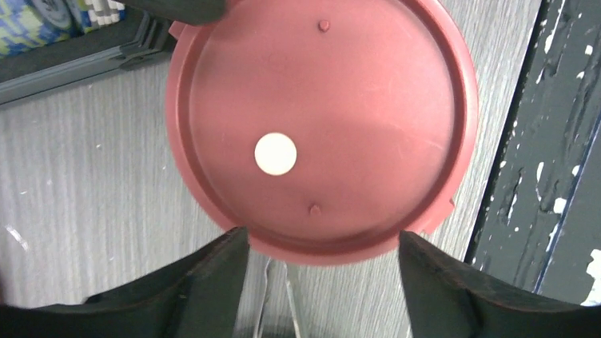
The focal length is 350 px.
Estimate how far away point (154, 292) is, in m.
0.080
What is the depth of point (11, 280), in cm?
30.1
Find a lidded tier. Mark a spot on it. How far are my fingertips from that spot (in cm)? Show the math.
Where the fingertips would meet: at (322, 235), depth ≈ 14.9 cm
Lidded tier: at (321, 128), depth ≈ 16.9 cm
Forward = object depth − fingertip depth = 16.9 − 14.9 = 2.0 cm
Right of the fingertips ≈ -0.1 cm
Down from the fingertips ≈ -5.0 cm
Straight-line distance = √(forward² + right² + down²) = √(2.0² + (-0.1)² + (-5.0)²) = 5.4 cm
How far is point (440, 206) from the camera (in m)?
0.170
